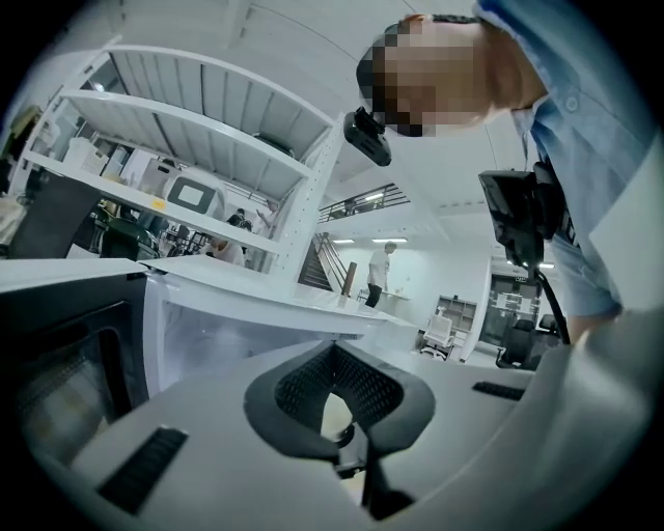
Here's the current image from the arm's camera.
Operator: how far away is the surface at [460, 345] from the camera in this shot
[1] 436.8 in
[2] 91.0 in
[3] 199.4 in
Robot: 2
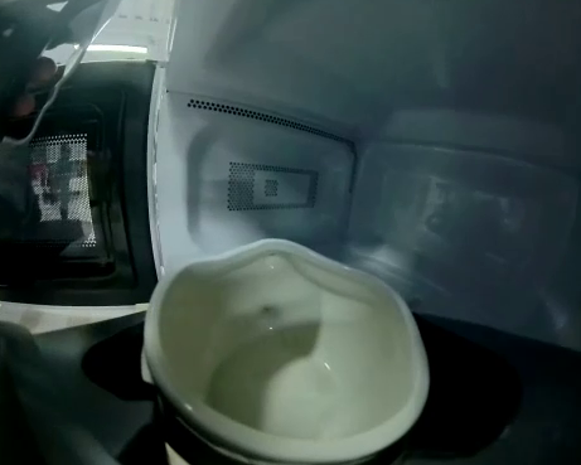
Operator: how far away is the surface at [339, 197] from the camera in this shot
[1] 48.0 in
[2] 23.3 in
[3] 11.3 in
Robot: 3
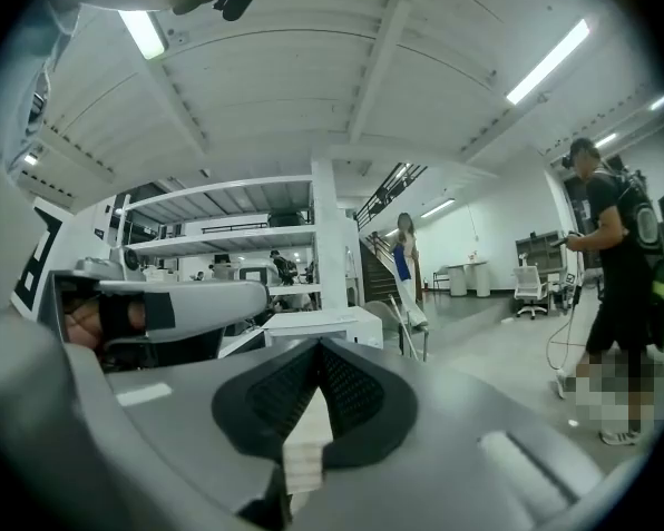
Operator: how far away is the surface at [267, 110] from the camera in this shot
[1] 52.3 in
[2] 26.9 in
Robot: 1
